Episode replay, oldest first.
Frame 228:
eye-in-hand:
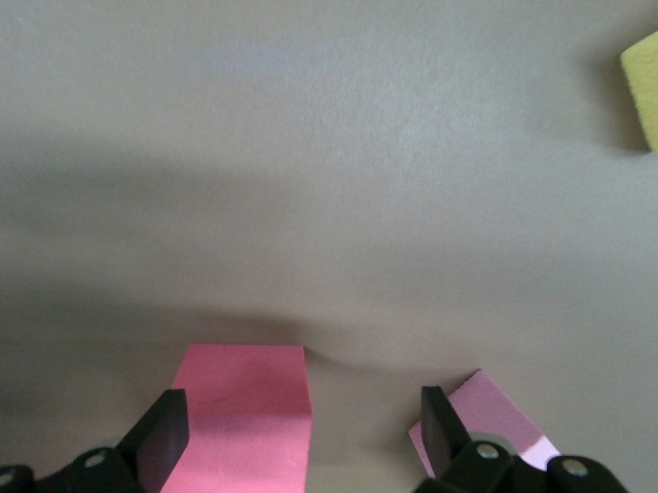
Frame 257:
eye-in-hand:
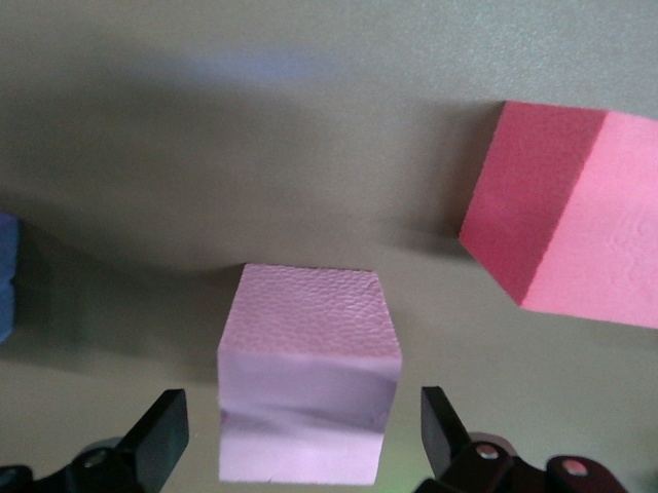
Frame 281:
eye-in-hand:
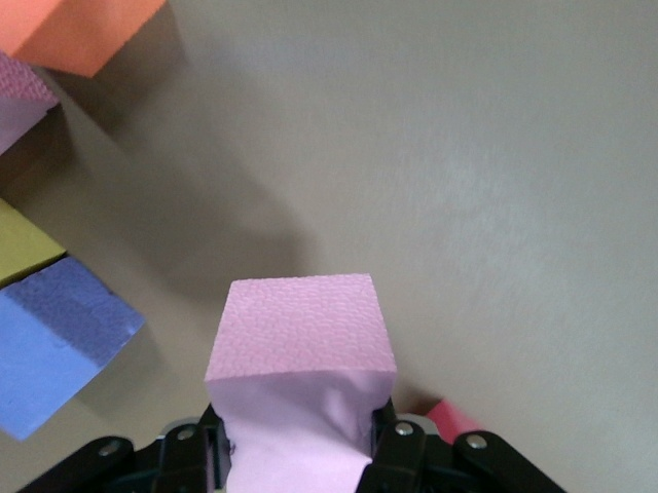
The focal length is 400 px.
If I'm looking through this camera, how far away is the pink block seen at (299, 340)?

Depth: 0.125 m.

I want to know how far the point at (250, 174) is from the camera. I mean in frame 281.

About 0.225 m.

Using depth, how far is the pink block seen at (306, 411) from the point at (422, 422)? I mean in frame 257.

approx 0.048 m

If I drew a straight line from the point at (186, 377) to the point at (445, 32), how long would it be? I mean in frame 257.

About 0.190 m, straight-line.

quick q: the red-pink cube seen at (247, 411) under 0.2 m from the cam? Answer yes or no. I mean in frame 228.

yes

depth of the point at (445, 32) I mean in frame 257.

The point at (445, 32) sits about 0.141 m away.

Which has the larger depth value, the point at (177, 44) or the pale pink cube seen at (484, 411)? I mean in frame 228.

That would be the pale pink cube seen at (484, 411).

